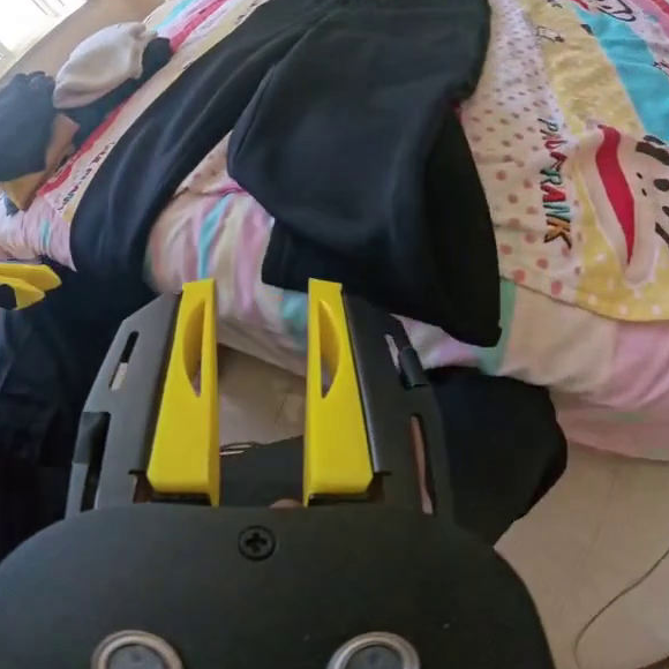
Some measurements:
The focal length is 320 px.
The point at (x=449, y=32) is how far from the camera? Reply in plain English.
The point at (x=449, y=32) appears at a camera distance of 32.9 centimeters.
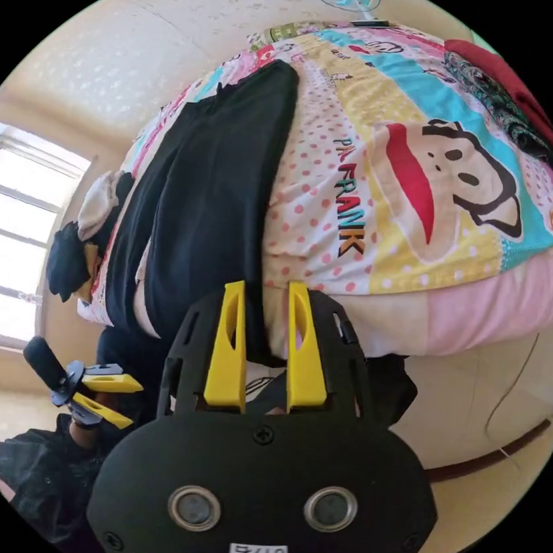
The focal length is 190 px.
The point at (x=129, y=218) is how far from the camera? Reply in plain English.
The point at (x=129, y=218) appears at a camera distance of 41.4 centimeters.
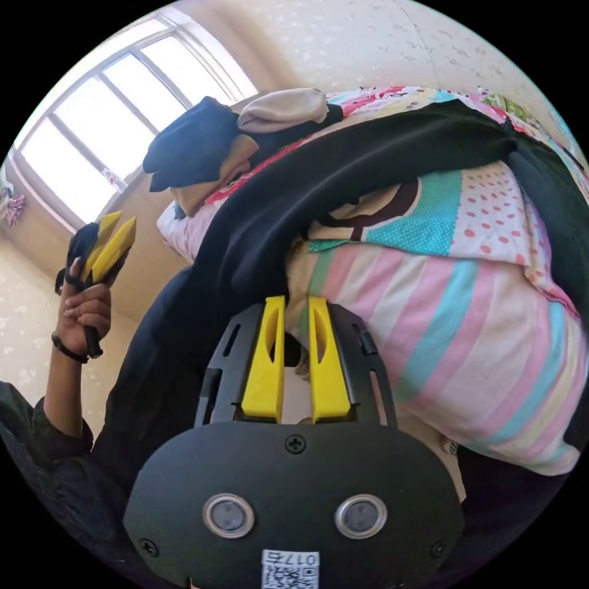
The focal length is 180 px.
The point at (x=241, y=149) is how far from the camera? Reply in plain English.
The point at (x=241, y=149) appears at a camera distance of 37.3 centimeters.
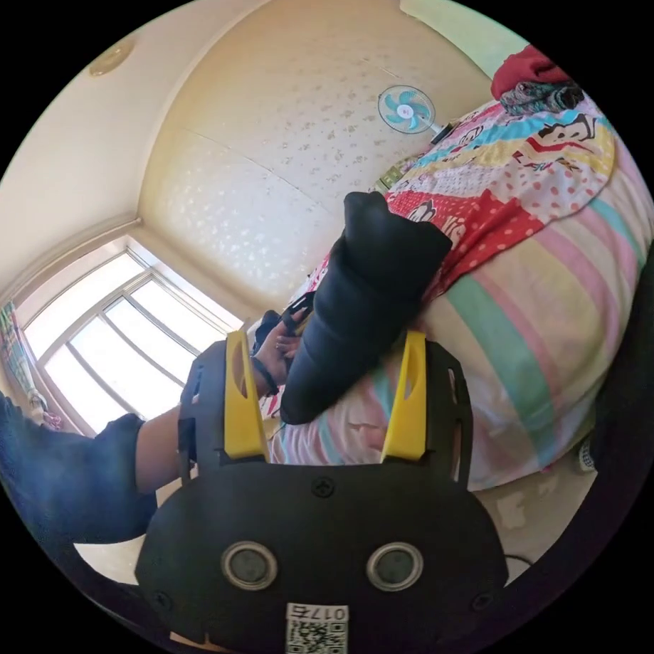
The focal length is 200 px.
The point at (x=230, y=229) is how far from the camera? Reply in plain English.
The point at (x=230, y=229) appears at a camera distance of 184.1 centimeters.
